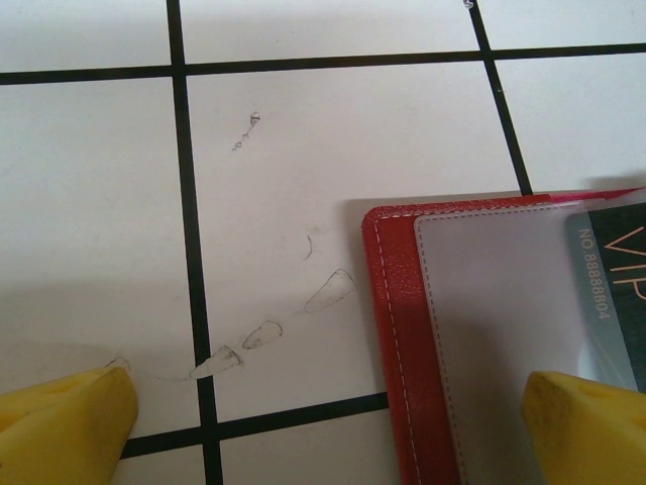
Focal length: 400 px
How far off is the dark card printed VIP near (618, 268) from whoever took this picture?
105 millimeters.
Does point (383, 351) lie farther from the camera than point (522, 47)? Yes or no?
No.
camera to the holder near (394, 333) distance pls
I'd estimate 99 millimeters.
